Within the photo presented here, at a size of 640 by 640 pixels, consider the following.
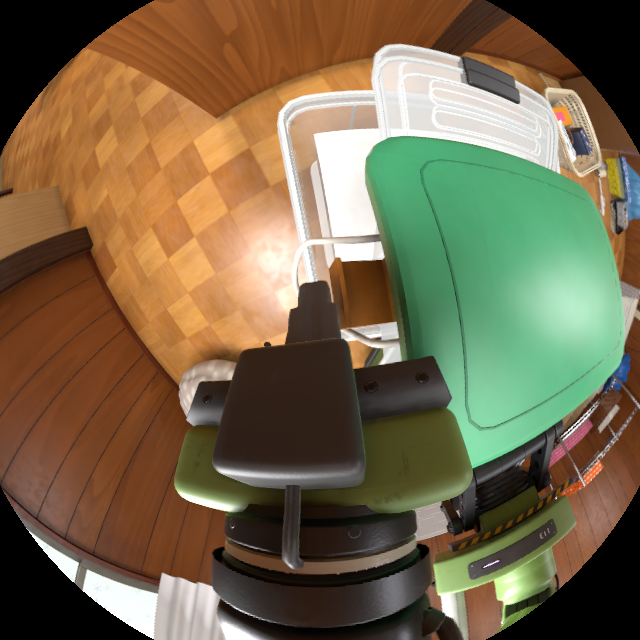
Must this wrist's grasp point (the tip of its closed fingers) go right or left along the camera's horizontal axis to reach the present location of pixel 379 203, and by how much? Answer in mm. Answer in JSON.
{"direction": "right", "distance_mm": 41}

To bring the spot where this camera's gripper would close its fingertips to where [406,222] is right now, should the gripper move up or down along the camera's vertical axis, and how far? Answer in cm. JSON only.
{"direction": "up", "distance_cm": 4.2}

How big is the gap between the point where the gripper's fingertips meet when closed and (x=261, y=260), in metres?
0.511

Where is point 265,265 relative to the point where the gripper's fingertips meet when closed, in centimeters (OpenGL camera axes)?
(-16.0, 14.6, -46.2)

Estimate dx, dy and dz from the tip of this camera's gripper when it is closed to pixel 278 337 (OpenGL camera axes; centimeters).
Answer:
(-14.1, -7.7, -58.1)

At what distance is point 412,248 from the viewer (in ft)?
0.372

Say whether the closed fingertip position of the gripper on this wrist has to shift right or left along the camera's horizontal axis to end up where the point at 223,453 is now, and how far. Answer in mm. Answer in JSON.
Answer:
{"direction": "left", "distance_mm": 17}

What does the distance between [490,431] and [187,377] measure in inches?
32.14

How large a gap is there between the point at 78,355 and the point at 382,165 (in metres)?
1.017

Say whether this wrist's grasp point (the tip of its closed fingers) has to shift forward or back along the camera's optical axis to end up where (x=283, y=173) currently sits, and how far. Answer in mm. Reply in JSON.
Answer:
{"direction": "forward", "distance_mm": 334}

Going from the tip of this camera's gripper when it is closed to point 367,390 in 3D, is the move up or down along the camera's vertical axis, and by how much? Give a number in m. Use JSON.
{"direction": "down", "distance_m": 0.039}

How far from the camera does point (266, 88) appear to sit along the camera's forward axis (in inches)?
13.51

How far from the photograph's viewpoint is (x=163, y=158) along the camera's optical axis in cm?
43.1

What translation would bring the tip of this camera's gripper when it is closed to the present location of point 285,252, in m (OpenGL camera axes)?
(-0.097, 0.179, -0.444)

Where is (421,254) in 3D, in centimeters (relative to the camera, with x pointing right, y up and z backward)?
(5.9, 3.8, -11.3)

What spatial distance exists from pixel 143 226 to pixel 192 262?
260mm

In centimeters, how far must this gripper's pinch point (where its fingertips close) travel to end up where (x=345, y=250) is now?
21.9

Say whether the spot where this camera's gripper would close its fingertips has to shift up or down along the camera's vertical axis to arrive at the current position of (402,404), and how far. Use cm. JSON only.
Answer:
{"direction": "down", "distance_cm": 4.2}

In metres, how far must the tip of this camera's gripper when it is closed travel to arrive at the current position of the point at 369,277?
0.043

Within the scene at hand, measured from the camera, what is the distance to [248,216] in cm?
54.9
